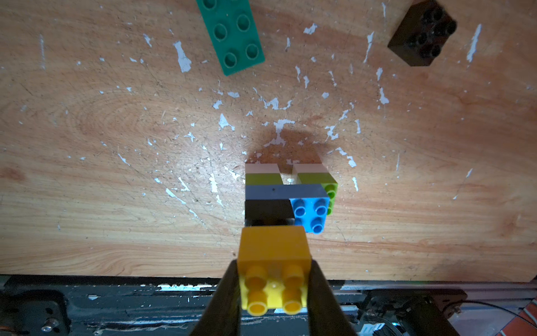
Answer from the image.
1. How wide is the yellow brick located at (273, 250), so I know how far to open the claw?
The yellow brick located at (273, 250) measures 3.0 cm across.
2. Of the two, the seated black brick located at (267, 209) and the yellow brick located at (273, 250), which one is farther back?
Of the two, the seated black brick located at (267, 209) and the yellow brick located at (273, 250), the farther is the seated black brick.
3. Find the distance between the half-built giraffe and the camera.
The depth of the half-built giraffe is 14.3 cm.
